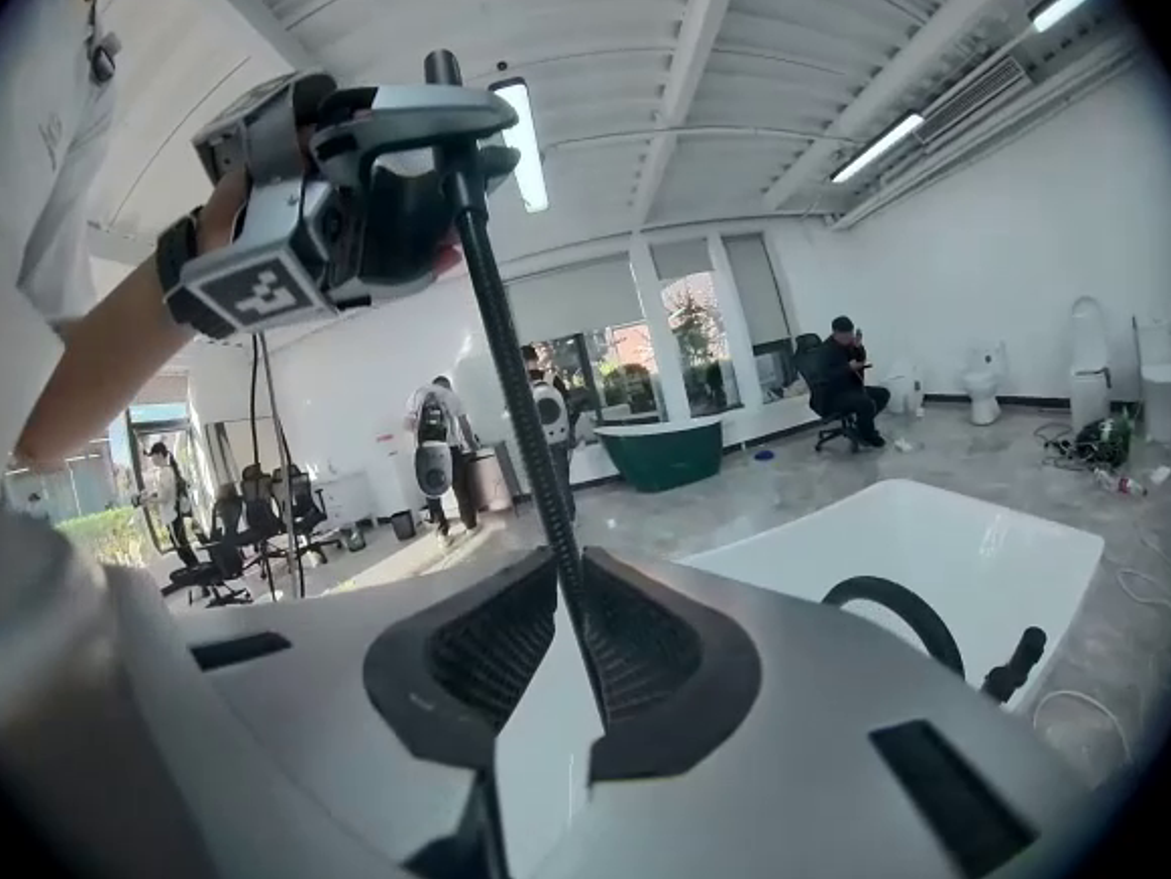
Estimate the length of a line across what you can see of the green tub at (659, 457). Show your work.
Real span ≈ 106.5 cm
Edges: (613, 461), (721, 451)
Span in the image = √((721 - 613)² + (461 - 451)²) = 108 px
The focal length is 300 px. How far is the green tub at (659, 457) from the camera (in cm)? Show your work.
Depth = focal length × real span / span in the image = 300 × 106.5 / 108 = 295.8 cm
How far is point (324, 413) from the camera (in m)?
3.454
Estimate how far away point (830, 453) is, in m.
2.321
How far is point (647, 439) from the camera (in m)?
2.690
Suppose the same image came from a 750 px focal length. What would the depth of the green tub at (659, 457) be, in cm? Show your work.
Depth = focal length × real span / span in the image = 750 × 106.5 / 108 = 739.6 cm
